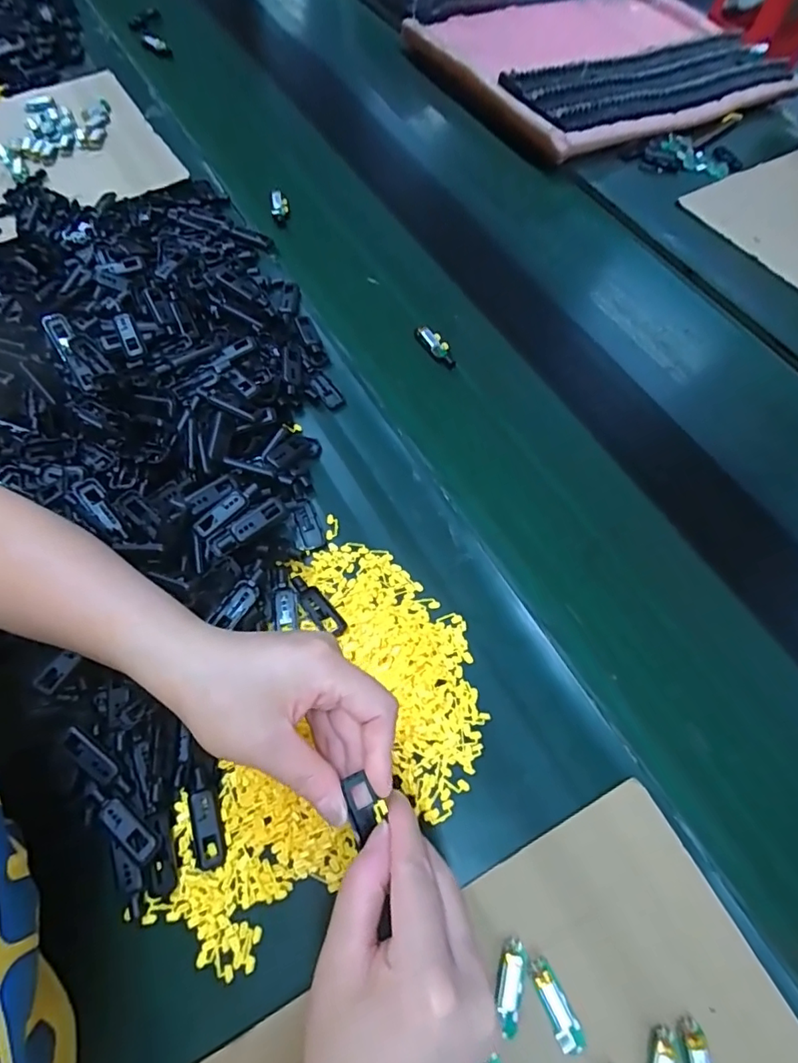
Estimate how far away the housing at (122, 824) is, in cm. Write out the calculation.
Edges: (87, 786), (152, 858)
Real size ≈ 6.0 cm
Size in pixels = √((152 - 87)² + (858 - 786)²) = 97 px
Focal length ≈ 520 px
Distance from the camera = focal length × real size / size in pixels = 520 × 6.0 / 97 = 32.2 cm
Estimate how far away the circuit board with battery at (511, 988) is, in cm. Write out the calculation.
Edges: (519, 940), (504, 1037)
Real size ≈ 5.5 cm
Size in pixels = √((519 - 504)² + (1037 - 940)²) = 98 px
Distance from the camera = focal length × real size / size in pixels = 520 × 5.5 / 98 = 29.2 cm
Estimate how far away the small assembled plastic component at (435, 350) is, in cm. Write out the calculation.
Edges: (418, 327), (455, 367)
Real size ≈ 5.4 cm
Size in pixels = √((455 - 418)² + (367 - 327)²) = 54 px
Distance from the camera = focal length × real size / size in pixels = 520 × 5.4 / 54 = 52.0 cm
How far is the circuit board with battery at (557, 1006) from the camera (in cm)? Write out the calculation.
Edges: (537, 957), (577, 1055)
Real size ≈ 5.9 cm
Size in pixels = √((577 - 537)² + (1055 - 957)²) = 106 px
Distance from the camera = focal length × real size / size in pixels = 520 × 5.9 / 106 = 28.9 cm
